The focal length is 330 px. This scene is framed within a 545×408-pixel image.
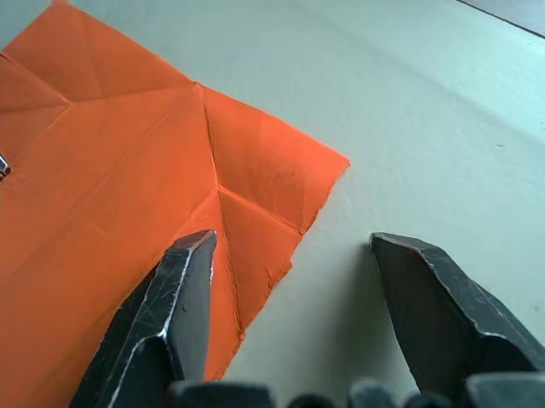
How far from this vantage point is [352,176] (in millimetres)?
115

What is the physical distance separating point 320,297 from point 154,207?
6.4 centimetres

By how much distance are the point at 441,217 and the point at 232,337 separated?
76 millimetres

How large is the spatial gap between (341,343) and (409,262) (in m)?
0.030

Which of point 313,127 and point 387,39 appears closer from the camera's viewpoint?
point 313,127

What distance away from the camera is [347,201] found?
0.364ft

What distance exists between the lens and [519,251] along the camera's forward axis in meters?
0.101

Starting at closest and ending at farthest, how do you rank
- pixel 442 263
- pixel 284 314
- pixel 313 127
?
pixel 442 263 < pixel 284 314 < pixel 313 127

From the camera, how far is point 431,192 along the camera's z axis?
112 millimetres

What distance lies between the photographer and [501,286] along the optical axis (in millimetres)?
95

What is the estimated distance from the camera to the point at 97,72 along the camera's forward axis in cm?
14.4

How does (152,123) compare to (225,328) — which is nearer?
(225,328)

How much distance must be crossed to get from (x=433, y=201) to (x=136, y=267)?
0.099m

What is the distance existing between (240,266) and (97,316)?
1.79 inches

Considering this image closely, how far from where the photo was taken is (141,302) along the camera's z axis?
0.216 ft

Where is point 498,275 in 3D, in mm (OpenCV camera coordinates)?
(66, 22, 97)

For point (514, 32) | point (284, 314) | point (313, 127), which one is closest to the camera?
point (284, 314)

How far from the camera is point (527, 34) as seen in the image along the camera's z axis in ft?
0.481

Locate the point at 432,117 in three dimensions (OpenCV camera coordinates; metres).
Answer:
(0.061, -0.032, 0.127)

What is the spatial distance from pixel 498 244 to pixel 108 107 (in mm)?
156

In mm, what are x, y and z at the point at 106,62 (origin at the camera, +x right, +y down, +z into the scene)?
(-73, -61, 145)

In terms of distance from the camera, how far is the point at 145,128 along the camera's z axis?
13.5 centimetres
